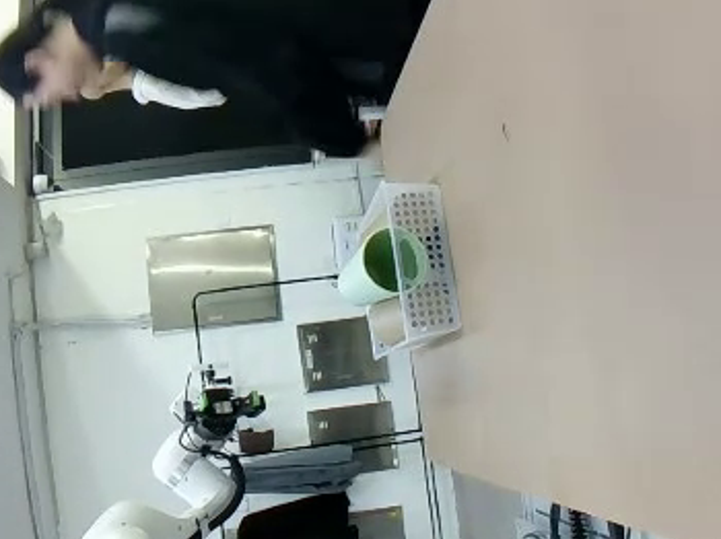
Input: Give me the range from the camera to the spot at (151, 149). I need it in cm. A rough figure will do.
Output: 453 cm
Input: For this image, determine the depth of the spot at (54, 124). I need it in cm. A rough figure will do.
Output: 447 cm
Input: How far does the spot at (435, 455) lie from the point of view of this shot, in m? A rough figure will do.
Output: 1.14 m
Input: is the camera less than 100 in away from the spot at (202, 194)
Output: No
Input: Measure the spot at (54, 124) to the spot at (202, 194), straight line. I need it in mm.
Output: 1099 mm
